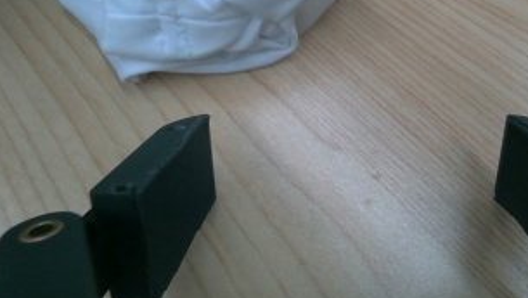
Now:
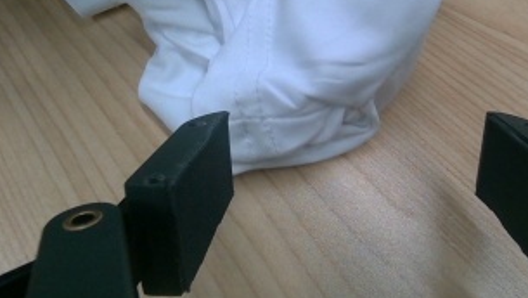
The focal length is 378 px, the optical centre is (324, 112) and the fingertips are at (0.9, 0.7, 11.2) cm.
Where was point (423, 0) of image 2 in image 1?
out of view
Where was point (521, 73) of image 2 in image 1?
[464, 12]
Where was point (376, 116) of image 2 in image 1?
[295, 34]
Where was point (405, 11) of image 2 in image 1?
out of view
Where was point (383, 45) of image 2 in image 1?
out of view
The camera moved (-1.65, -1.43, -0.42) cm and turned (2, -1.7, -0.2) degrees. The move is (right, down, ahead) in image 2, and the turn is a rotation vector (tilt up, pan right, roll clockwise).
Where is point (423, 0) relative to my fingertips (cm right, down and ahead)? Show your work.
Match in image 1: out of view, so can't triangulate
Depth by eye ≈ 8.7 cm
Right of the camera = (x - centre x) × depth / focal length = (423 - 324) × 8.7 / 378 = 2.3 cm
Down from the camera = (y - centre y) × depth / focal length = (0 - 112) × 8.7 / 378 = -2.6 cm
From the fingertips = (right, down, depth) - fingertips = (2.3, -2.6, 8.7) - (0.9, 0.7, 11.2) = (1.4, -3.3, -2.5) cm
Between the fingers? no
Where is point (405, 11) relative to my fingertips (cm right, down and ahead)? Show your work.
Match in image 1: out of view, so can't triangulate
Depth by eye ≈ 8.7 cm
Right of the camera = (x - centre x) × depth / focal length = (405 - 324) × 8.7 / 378 = 1.9 cm
Down from the camera = (y - centre y) × depth / focal length = (11 - 112) × 8.7 / 378 = -2.3 cm
From the fingertips = (right, down, depth) - fingertips = (1.9, -2.3, 8.7) - (0.9, 0.7, 11.2) = (1.0, -3.0, -2.5) cm
Between the fingers? no
